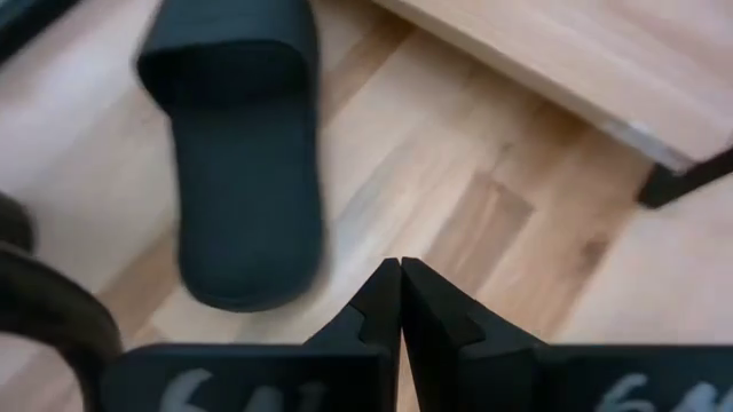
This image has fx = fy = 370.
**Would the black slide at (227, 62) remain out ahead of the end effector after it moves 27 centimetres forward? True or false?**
False.

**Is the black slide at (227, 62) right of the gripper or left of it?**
left

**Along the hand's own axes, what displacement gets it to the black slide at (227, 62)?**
8.6 centimetres to the left; 6.2 centimetres up; 11.5 centimetres forward.

